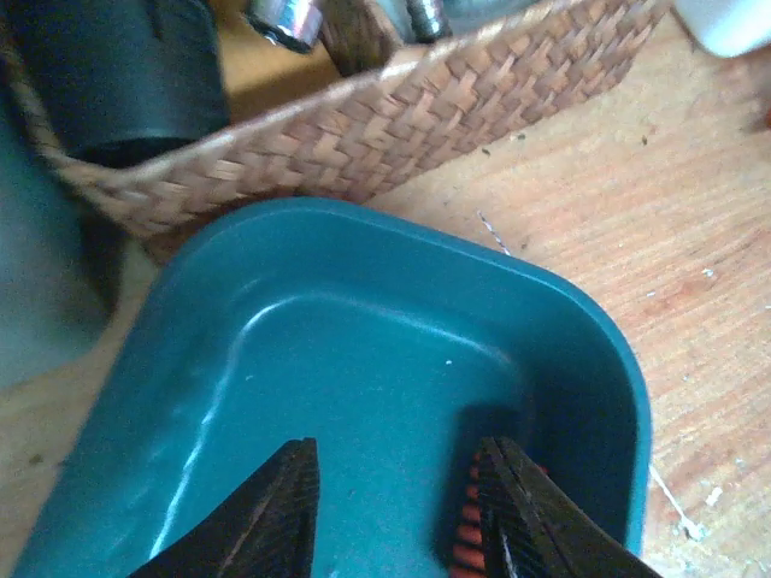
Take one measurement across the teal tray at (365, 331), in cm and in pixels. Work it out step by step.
True span ≈ 16.6 cm
Opposite edges: (105, 388), (643, 388)
Span in the image = 643 − 105 = 538 px
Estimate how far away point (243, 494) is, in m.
0.068
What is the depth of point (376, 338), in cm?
20.8
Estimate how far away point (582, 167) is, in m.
0.255
